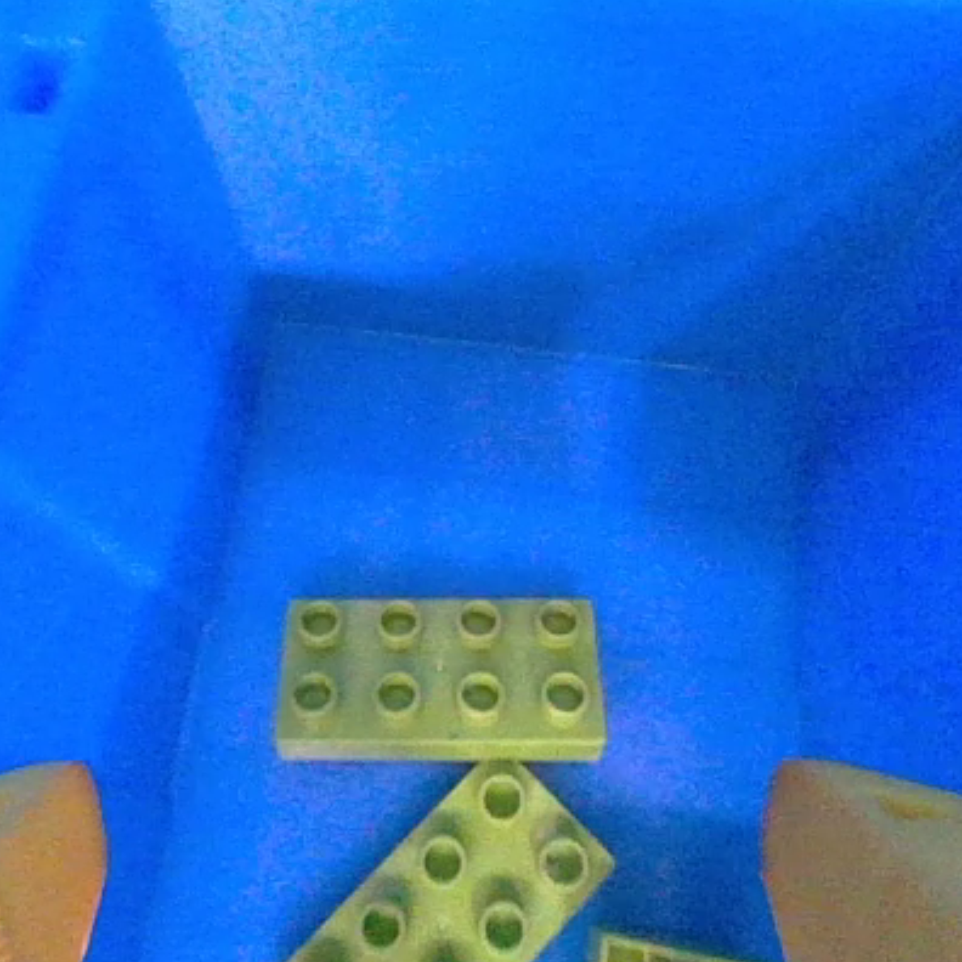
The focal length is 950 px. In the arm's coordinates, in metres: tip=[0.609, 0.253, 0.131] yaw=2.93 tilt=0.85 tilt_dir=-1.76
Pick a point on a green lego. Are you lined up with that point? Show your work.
Green lego: at (438, 934)
Going straight down, the gripper lands at: (444, 829)
Offset right in the picture ≈ -0.001 m
Offset up in the picture ≈ -0.019 m
Picture right, in the arm's axes = (cos(yaw), sin(yaw)) = (cos(2.93), sin(2.93)) = (-0.978, 0.210)
Picture up, in the arm's axes = (-sin(yaw), cos(yaw)) = (-0.210, -0.978)
Move = offset right * picture right + offset up * picture up = -0.001 * (-0.978, 0.210) + (-0.019) * (-0.210, -0.978) = (0.005, 0.018) m
Target = tip + move = (0.609, 0.253) + (0.005, 0.018) = (0.614, 0.271) m
Length of the move = sqrt(0.005^2 + 0.018^2) = 0.019 m
Lined up (within 0.02 m)? 0.019 < 0.02, so yes
